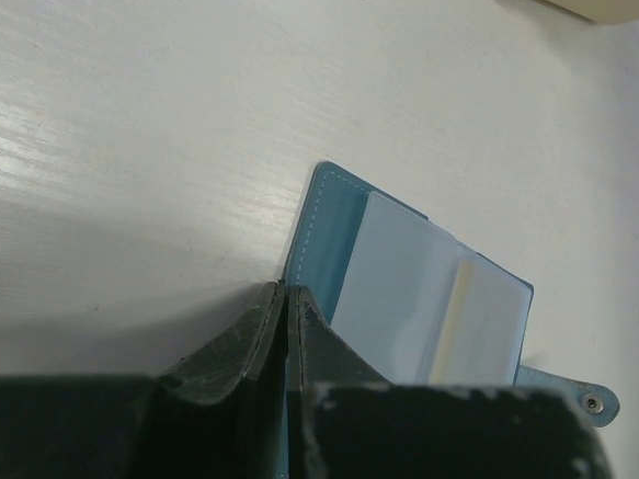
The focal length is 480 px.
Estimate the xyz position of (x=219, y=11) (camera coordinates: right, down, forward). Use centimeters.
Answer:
(-2.9, -6.6, 13.6)

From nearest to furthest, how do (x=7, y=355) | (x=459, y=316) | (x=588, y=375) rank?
1. (x=7, y=355)
2. (x=459, y=316)
3. (x=588, y=375)

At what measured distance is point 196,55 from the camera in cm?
13.2

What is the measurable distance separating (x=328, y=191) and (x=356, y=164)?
0.060 ft

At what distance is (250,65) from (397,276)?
9.5 cm

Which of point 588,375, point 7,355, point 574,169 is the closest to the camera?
point 7,355

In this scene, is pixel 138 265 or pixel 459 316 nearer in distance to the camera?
pixel 138 265

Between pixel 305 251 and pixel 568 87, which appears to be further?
pixel 568 87

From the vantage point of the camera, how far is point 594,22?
304 millimetres

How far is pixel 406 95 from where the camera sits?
0.191m

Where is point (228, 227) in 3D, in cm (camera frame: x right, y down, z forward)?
(-2.7, -0.4, 14.1)

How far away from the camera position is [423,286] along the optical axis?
199mm

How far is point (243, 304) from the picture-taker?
0.146m

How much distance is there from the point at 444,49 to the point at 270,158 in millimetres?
105

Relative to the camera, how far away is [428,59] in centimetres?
19.9

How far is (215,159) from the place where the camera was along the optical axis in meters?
0.137

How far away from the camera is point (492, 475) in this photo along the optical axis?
0.030m

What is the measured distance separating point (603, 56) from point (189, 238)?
1.038ft

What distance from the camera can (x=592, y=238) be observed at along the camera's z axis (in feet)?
1.054

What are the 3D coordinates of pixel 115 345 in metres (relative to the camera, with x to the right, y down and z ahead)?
(-0.053, 0.027, 0.121)

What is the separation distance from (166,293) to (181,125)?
4.6 cm

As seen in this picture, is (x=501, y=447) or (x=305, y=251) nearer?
(x=501, y=447)

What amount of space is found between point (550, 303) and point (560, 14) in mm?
167
